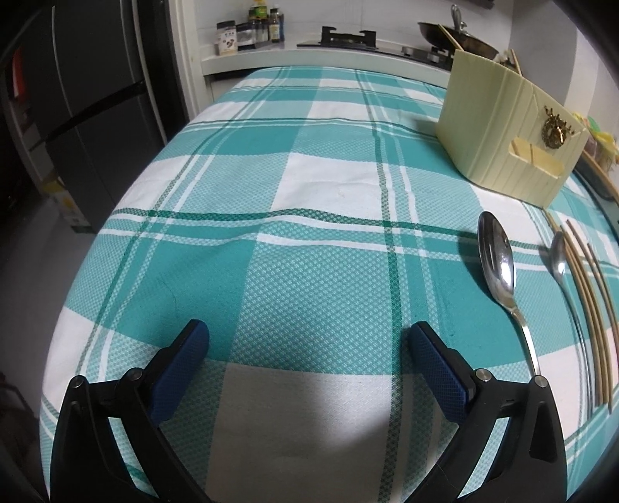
* **the spot at pixel column 241, row 107 depth estimate (mm):** 289
* **camera range to the spot at pixel column 251, row 380 (mm):** 96
* **the spot at pixel column 498, row 278 depth from viewpoint (mm):** 111
* **more distant: the spot at pixel column 191, row 333 or the spot at pixel column 489, row 187:** spot at pixel column 489, row 187
* **closer to camera (the spot at pixel column 332, row 242 vs the spot at pixel column 391, row 321):** spot at pixel column 391, row 321
* **the spot at pixel column 191, row 333 to the spot at pixel column 251, row 380 straight line (mm):** 34
* **the spot at pixel column 391, row 321 to the spot at pixel column 489, row 187 straight line (mm):** 187
